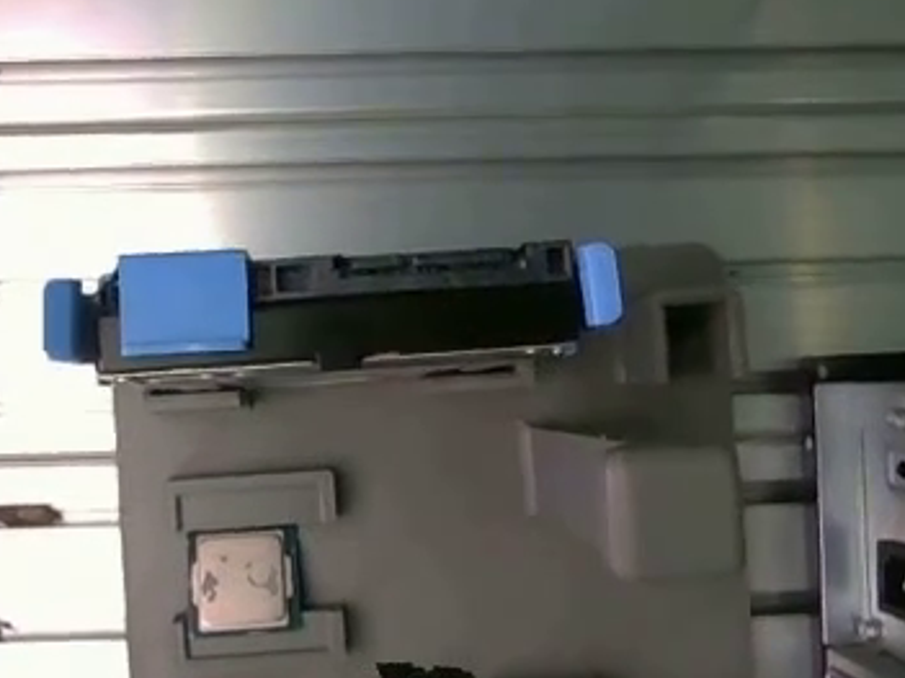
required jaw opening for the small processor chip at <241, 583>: 37 mm
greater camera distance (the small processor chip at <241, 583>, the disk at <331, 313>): The small processor chip
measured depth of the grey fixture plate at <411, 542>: 353 mm
